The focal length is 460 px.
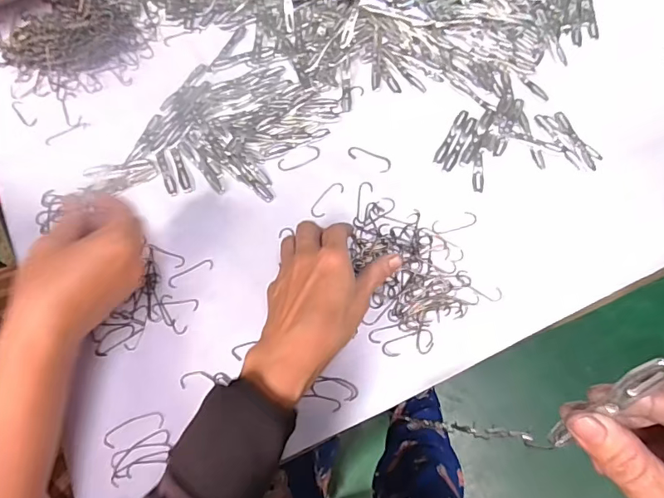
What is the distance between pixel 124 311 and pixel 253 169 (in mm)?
177

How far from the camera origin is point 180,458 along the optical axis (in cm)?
28.9

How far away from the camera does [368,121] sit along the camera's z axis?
0.474 meters

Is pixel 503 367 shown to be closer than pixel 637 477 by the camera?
No

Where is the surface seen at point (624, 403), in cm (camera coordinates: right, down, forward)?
(11.4, 6.1, 18.1)

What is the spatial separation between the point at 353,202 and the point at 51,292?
26.0 cm

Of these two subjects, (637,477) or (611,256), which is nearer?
(637,477)

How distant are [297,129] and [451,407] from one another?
883mm

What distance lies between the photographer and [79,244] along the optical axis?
0.324m

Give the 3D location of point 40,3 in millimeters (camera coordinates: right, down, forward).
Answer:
(-338, -284, 536)

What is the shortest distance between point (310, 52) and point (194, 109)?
137 millimetres

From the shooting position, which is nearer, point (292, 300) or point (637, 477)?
point (637, 477)

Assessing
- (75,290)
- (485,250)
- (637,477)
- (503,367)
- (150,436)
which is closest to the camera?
(637,477)

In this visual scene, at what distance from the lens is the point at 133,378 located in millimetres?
398

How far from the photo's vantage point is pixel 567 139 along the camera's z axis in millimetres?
454

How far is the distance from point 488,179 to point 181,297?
12.18 inches

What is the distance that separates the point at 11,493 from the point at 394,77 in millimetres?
468

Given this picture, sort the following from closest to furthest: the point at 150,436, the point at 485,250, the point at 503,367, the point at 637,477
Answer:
the point at 637,477 < the point at 150,436 < the point at 485,250 < the point at 503,367

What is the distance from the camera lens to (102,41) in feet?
1.651

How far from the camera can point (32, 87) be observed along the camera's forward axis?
1.643 feet

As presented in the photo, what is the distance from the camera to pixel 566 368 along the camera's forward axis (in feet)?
3.679

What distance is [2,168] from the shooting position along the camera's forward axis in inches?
18.52

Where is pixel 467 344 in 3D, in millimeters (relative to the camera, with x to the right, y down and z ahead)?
(115, 80, 391)
